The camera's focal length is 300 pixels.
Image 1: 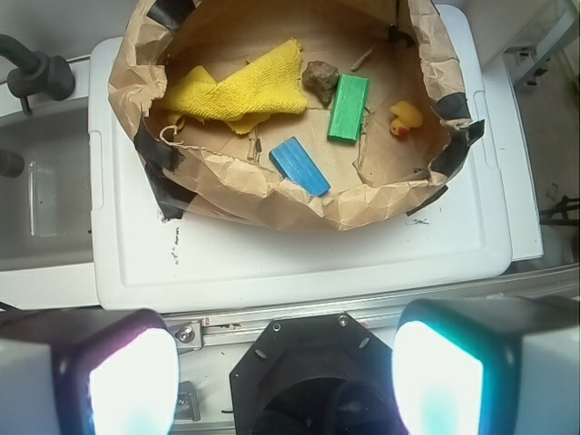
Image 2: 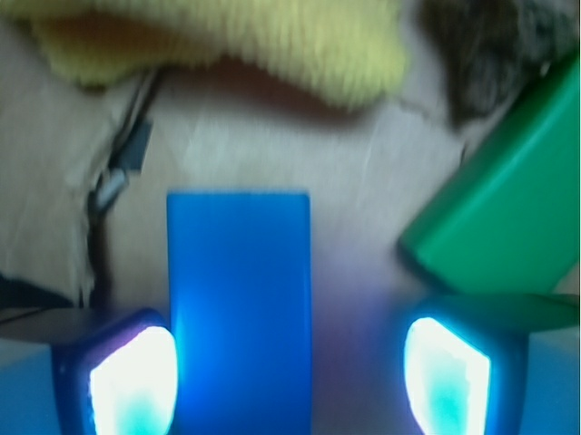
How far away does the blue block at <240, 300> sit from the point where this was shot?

61 mm

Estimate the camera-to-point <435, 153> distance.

73 mm

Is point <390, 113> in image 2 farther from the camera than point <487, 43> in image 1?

no

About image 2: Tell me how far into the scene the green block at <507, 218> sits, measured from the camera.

58 mm

